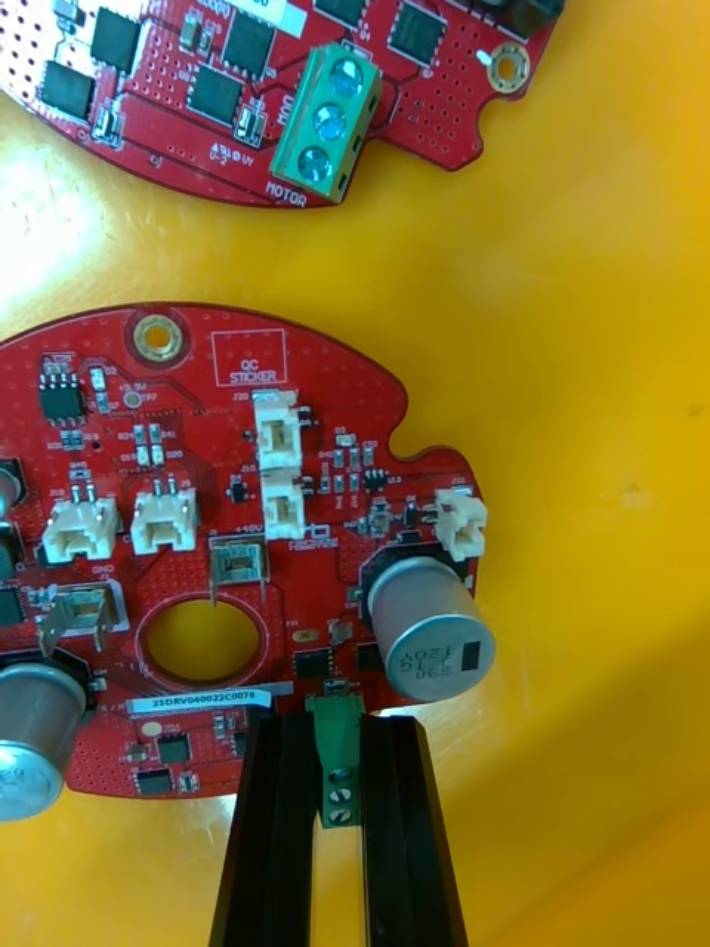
The true width of the silver cylinder at [425, 626] is 1.6 centimeters.
The longest side of the silver cylinder at [425, 626] is approximately 2.2 centimeters.
